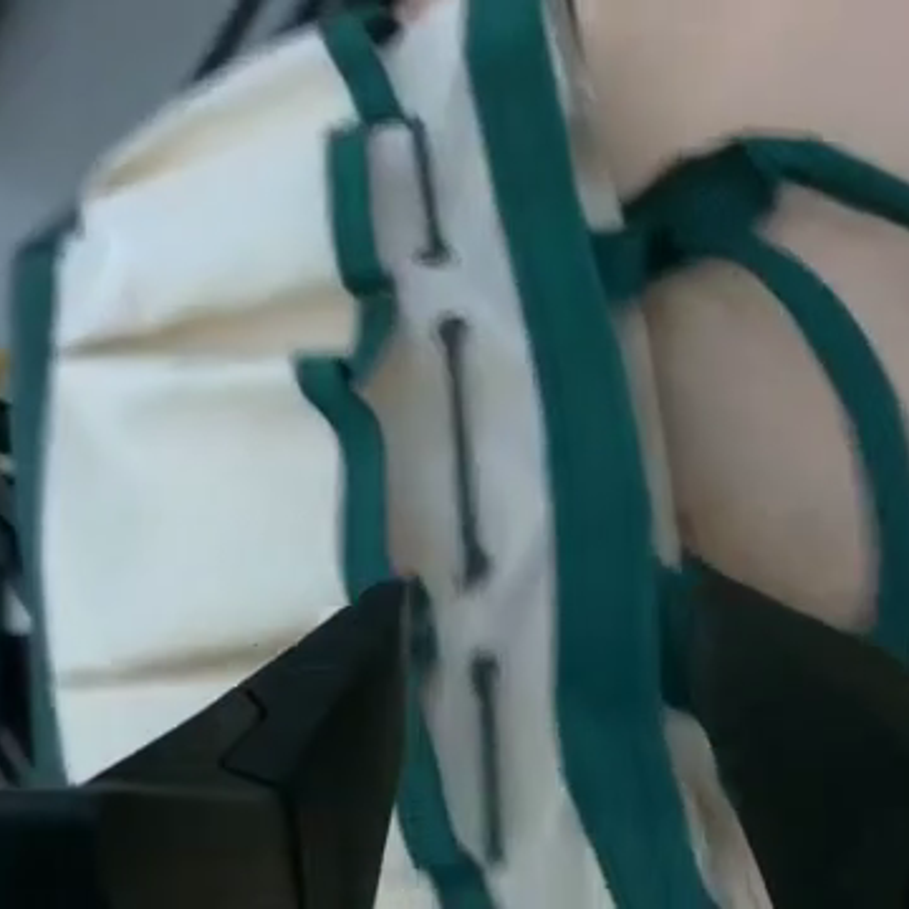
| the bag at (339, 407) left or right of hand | Left. |
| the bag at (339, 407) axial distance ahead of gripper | 5.8 cm. |
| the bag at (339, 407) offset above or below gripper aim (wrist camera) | 1.1 cm up. |
